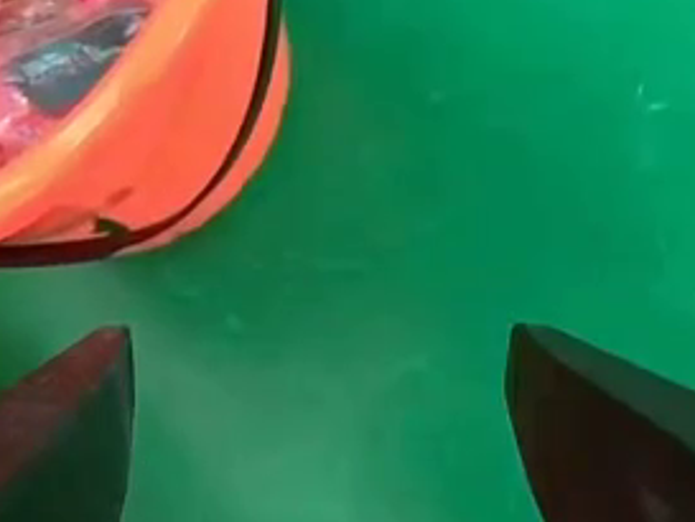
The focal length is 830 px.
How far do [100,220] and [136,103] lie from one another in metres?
0.048

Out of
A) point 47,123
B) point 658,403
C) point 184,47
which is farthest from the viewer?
point 47,123

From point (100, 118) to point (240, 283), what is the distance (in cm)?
13.7

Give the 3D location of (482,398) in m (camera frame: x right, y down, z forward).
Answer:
(0.039, 0.040, 0.255)

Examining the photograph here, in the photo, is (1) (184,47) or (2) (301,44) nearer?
(1) (184,47)

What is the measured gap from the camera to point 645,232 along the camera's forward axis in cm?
25.5

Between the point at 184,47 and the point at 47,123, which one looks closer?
the point at 184,47

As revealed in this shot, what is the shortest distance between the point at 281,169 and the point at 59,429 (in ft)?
0.691

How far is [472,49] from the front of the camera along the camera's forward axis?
27.5 centimetres

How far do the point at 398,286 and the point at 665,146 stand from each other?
0.296 feet

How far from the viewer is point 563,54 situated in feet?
0.883

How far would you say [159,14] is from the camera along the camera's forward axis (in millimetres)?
143

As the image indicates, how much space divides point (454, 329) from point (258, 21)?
0.414 ft

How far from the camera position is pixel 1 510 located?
0.062 meters

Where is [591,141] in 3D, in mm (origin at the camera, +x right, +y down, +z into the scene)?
(74, -37, 262)

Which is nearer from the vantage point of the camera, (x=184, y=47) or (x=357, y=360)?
(x=184, y=47)

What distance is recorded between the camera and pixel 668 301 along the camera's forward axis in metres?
0.250

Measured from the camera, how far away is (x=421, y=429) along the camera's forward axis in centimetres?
25.6

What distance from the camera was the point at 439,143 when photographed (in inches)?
10.67

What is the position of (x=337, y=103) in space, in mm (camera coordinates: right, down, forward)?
(-4, -54, 280)

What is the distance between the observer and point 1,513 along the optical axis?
6.2 cm

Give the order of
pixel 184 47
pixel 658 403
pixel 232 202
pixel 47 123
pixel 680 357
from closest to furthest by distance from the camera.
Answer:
pixel 658 403 → pixel 184 47 → pixel 47 123 → pixel 680 357 → pixel 232 202
